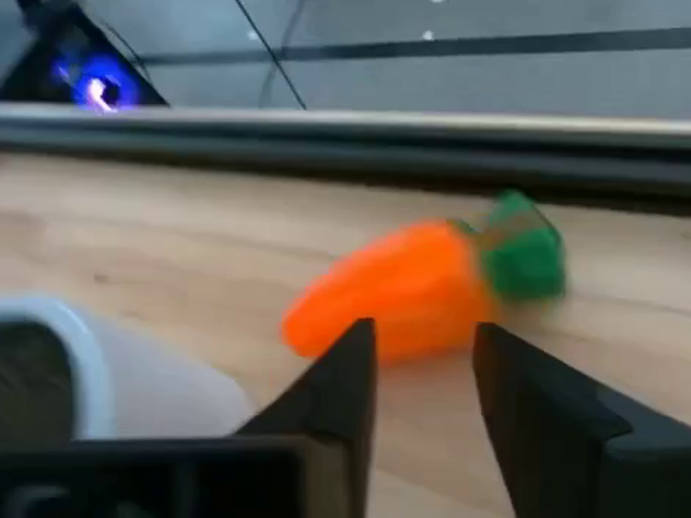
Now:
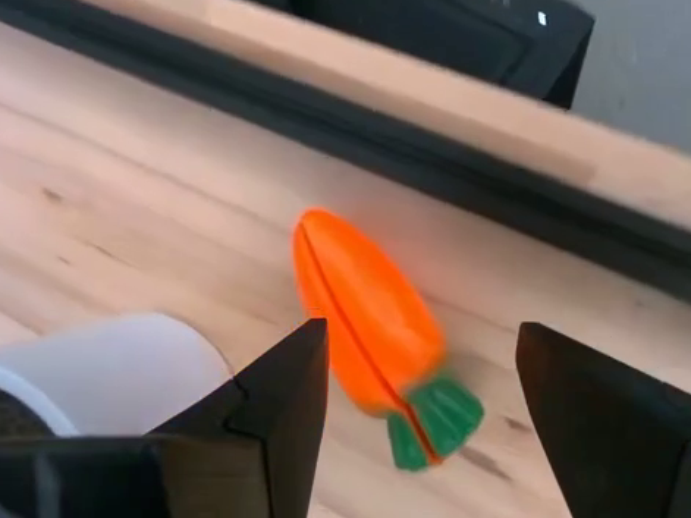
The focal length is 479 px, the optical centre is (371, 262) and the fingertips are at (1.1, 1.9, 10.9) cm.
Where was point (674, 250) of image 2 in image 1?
[690, 157]
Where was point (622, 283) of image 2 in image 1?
[665, 222]
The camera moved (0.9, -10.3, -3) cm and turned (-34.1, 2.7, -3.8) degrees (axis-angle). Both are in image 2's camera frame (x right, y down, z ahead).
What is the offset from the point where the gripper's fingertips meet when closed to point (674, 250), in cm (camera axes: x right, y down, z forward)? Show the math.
In image 1: (690, 157)
Lens distortion: small
With the camera's turn undone = (690, 157) rotated by (34.1, -2.7, 3.8) degrees = (791, -193)
Parallax in y = -193 - 250 = -443 px
Pixels from centre = -193 - 262 = -455 px
Depth = (focal length · move down - pixels from centre · move ahead) / parallax = (479 · (-10.3) - (-455) · (-3)) / (-443) = (-4933.7 - 1365) / (-443) = -6298.7 / (-443) = 14.2 cm
Right of the camera = (x - centre x) · depth / focal length = (674 - 371) · 14.2 / 479 = 9.0 cm
Down from the camera = (y - centre y) · depth / focal length = (250 - 262) · 14.2 / 479 = -0.4 cm
Offset = (right, down, depth) - fingertips = (9.0, -0.4, 14.2) - (1.1, 1.9, 10.9) = (7.9, -2.3, 3.3) cm
If I closed now, would that point be between the fingertips? no
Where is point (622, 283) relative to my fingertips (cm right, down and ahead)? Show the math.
In image 1: (665, 222)
Lens distortion: small
With the camera's turn undone = (665, 222) rotated by (34.1, -2.7, 3.8) degrees = (718, -89)
Parallax in y = -89 - 283 = -372 px
Pixels from centre = -89 - 262 = -351 px
Depth = (focal length · move down - pixels from centre · move ahead) / parallax = (479 · (-10.3) - (-351) · (-3)) / (-372) = (-4933.7 - 1053) / (-372) = -5986.7 / (-372) = 16.1 cm
Right of the camera = (x - centre x) · depth / focal length = (622 - 371) · 16.1 / 479 = 8.4 cm
Down from the camera = (y - centre y) · depth / focal length = (283 - 262) · 16.1 / 479 = 0.7 cm
Offset = (right, down, depth) - fingertips = (8.4, 0.7, 16.1) - (1.1, 1.9, 10.9) = (7.3, -1.2, 5.2) cm
If I closed now, would that point be between the fingertips? no
